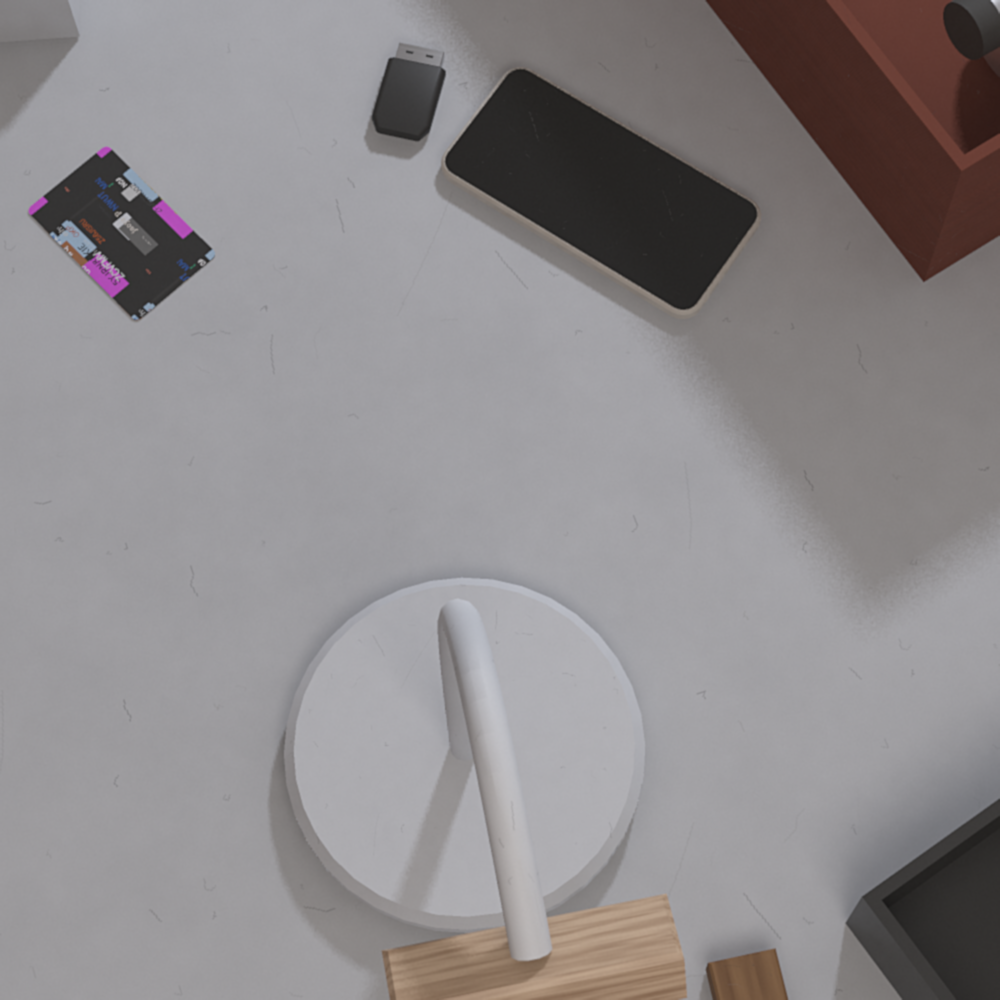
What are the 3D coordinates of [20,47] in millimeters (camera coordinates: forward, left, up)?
(1312, 249, 235)

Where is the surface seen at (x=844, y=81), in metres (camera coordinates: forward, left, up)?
(1.210, -0.165, 0.201)

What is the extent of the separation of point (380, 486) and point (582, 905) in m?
0.23

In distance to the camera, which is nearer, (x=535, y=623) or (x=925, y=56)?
(x=535, y=623)

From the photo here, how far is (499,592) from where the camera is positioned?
1188mm

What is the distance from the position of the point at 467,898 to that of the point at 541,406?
25.0 centimetres

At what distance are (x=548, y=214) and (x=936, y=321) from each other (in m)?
0.20

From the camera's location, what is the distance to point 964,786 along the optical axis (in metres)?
1.17

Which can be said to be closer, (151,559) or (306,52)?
(151,559)

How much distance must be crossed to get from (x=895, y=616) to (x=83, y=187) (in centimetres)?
46.1

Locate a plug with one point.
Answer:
(409, 92)

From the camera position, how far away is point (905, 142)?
3.888 feet

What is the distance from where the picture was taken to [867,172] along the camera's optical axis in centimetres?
124.6

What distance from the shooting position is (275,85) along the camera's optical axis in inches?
51.26

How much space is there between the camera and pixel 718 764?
3.859 ft

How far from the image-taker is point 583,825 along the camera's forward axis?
114.9 centimetres

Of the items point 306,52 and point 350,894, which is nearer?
point 350,894

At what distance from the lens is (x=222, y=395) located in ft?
4.08
